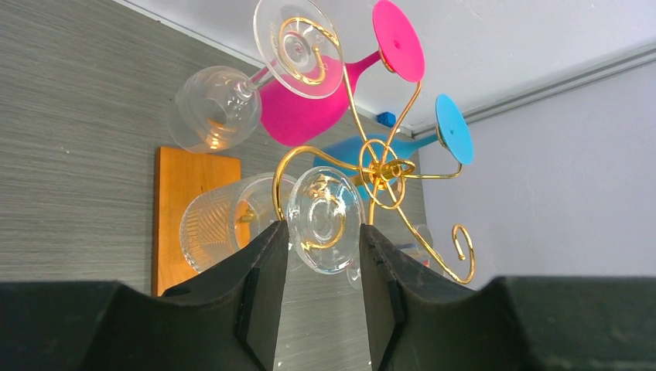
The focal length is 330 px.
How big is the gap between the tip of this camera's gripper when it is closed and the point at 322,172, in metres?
0.038

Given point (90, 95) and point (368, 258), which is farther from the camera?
point (90, 95)

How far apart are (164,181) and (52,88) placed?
0.160 metres

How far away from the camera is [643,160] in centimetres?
66.8

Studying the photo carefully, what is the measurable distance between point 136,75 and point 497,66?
0.686m

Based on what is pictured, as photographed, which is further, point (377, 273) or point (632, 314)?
point (377, 273)

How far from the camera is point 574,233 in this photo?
72.9 cm

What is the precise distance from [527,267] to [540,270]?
2.6 centimetres

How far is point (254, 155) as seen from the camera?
573 mm

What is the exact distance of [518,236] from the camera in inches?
31.67

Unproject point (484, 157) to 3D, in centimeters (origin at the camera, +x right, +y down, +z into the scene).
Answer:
(41.9, -7.7, 89.0)

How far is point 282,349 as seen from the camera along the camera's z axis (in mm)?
531

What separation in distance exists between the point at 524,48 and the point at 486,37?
9.9cm

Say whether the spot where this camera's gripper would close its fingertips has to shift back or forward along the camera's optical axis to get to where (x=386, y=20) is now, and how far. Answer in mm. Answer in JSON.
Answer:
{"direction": "forward", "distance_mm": 135}

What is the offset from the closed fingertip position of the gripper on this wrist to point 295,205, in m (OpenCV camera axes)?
(-0.013, -0.009, 0.013)

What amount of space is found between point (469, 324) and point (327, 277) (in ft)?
2.008

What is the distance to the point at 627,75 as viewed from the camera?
27.63 inches

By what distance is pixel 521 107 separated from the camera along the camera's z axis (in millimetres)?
839

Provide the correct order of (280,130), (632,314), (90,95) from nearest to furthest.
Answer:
1. (632,314)
2. (280,130)
3. (90,95)

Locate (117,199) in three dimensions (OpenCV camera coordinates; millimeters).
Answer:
(-260, 16, 410)

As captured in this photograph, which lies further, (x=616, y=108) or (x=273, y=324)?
(x=616, y=108)

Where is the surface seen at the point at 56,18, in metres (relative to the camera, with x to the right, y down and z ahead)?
(-0.332, -0.205, 0.405)

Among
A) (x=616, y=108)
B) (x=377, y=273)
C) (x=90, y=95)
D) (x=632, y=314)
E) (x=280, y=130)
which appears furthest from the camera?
(x=616, y=108)

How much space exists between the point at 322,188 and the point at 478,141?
847 mm

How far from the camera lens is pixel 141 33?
1.559ft

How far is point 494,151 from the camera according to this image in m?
0.873

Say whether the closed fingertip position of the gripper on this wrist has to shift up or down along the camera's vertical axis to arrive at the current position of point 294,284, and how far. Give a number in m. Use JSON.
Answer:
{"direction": "down", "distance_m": 0.150}
